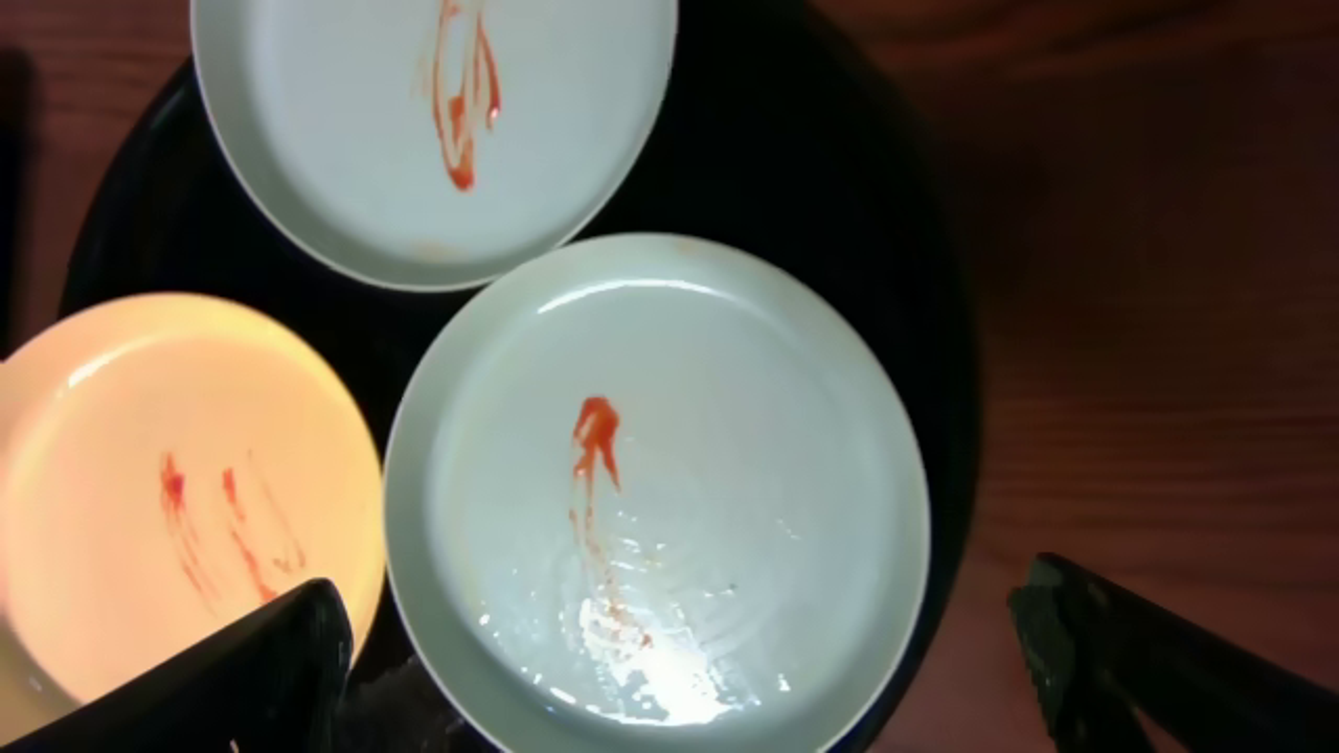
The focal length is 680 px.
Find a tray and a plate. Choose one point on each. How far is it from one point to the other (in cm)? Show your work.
Tray: at (779, 170), depth ≈ 23.6 cm
Plate: at (657, 500), depth ≈ 24.0 cm
Difference in the image plane ≈ 12.3 cm
Depth difference = 24.0 − 23.6 = 0.4 cm
Distance = √(difference in the image plane² + depth difference²) = √(12.3² + 0.4²) = 12.3 cm
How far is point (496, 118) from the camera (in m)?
0.248
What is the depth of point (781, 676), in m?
0.228
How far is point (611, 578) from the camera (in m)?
0.241
